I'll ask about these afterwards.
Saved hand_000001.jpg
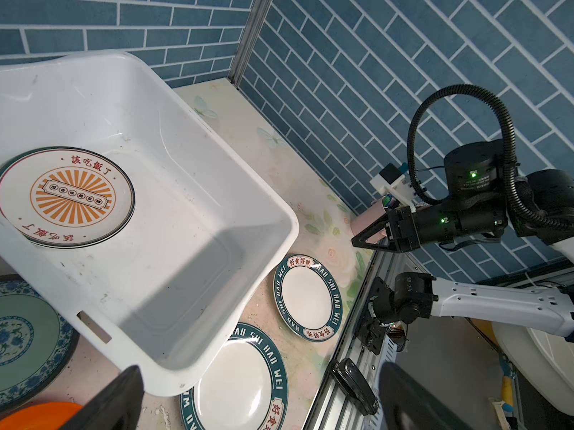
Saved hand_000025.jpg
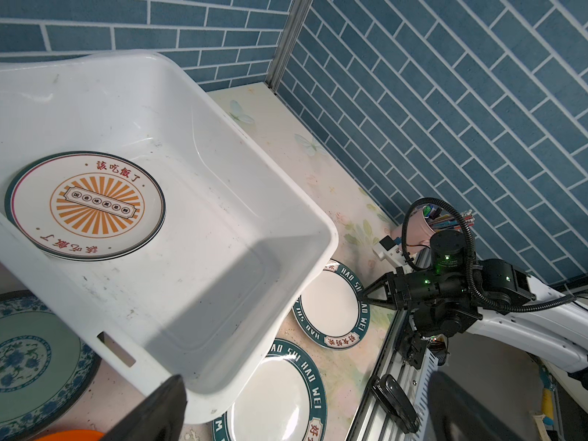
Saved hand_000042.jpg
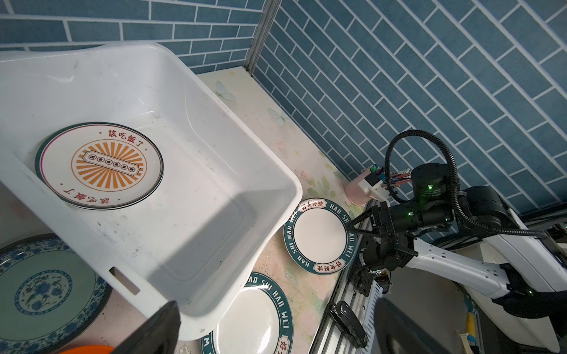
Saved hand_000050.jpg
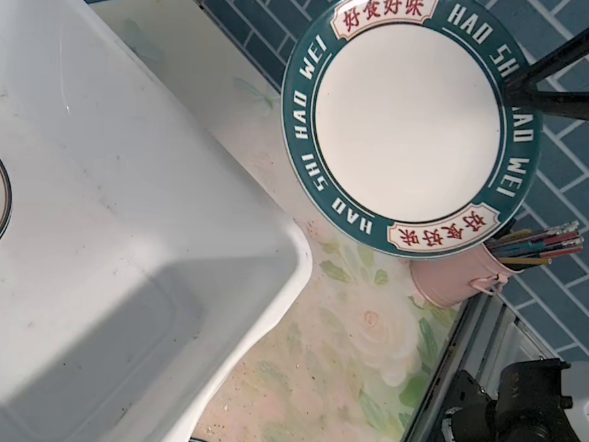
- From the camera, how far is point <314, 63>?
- 31.2 centimeters
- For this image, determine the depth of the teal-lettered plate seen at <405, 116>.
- 33.3 centimeters
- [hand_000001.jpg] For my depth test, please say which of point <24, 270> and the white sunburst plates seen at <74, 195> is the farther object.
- the white sunburst plates seen at <74, 195>
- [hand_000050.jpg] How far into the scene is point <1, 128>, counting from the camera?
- 45.0 centimeters
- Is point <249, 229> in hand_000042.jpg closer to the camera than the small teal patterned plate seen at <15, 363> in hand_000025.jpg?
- no
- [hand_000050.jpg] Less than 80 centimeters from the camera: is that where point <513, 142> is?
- yes
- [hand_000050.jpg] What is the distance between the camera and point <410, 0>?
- 33.4 centimeters
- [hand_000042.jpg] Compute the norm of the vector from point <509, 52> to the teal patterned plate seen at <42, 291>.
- 100.0 centimeters
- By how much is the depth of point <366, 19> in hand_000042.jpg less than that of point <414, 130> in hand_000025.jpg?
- 11.7 centimeters
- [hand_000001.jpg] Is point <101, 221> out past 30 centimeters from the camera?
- yes
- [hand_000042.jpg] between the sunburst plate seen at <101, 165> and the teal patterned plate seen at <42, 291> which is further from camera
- the sunburst plate
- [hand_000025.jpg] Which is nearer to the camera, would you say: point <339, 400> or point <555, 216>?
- point <339, 400>
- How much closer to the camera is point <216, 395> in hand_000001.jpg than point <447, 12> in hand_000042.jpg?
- 15.4 centimeters
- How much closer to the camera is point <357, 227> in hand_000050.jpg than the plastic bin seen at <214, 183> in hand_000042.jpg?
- 16.9 centimeters
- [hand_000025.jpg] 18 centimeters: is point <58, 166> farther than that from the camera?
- yes
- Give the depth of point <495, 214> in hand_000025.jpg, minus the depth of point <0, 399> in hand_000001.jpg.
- 44.3 centimeters
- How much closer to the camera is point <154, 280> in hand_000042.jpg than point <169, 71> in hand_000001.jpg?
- 28.1 centimeters
